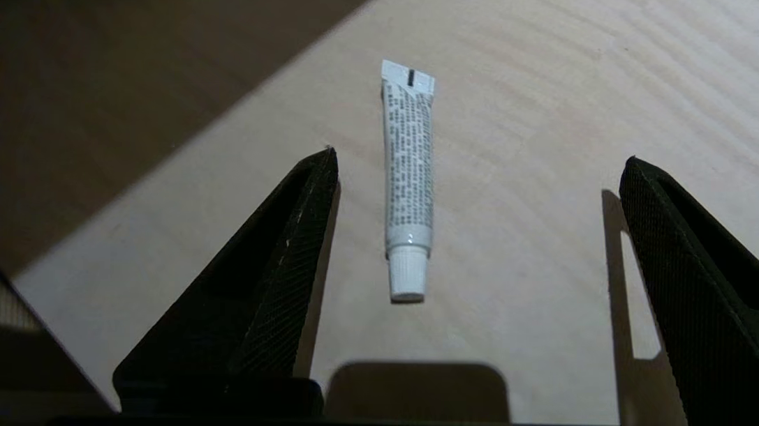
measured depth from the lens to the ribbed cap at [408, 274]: 11.6 centimetres
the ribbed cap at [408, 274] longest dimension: 1.4 centimetres
